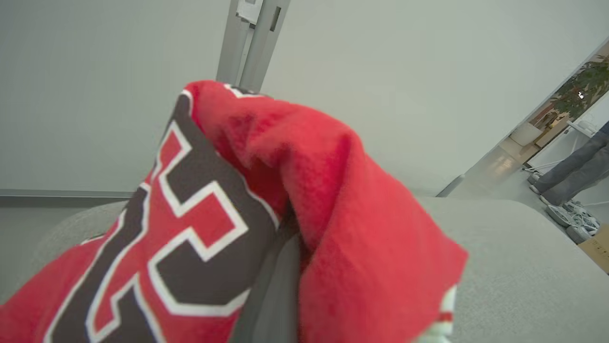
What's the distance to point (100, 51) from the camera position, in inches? approximately 12.6in
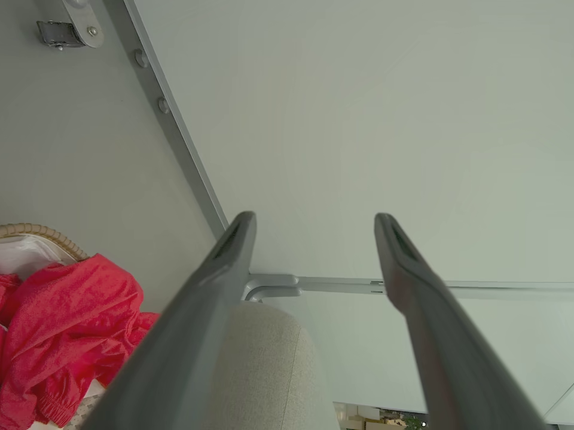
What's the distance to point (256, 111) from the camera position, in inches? approximately 23.9in
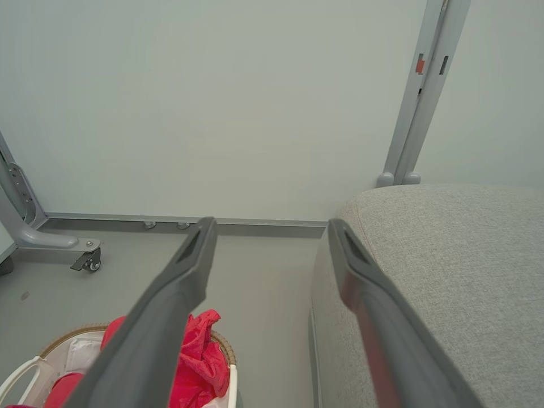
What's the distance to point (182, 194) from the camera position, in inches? approximately 29.7in
